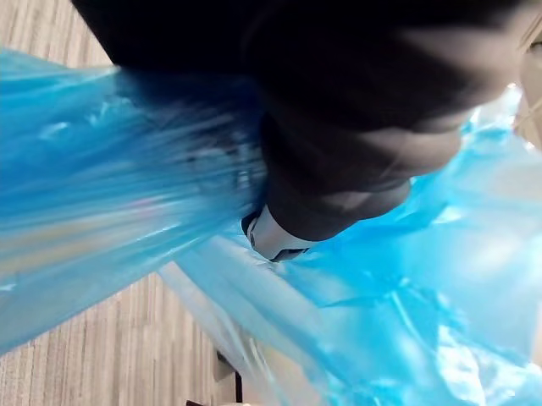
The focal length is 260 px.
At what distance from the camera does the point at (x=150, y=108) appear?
76 mm.

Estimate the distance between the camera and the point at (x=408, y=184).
76 mm.

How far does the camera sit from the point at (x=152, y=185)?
86 mm.

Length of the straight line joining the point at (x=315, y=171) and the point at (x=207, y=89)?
39 mm.

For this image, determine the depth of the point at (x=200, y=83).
72 mm.

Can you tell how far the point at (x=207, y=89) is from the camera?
74 mm.

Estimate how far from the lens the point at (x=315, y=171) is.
67 mm.

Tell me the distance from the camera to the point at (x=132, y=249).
93 mm.

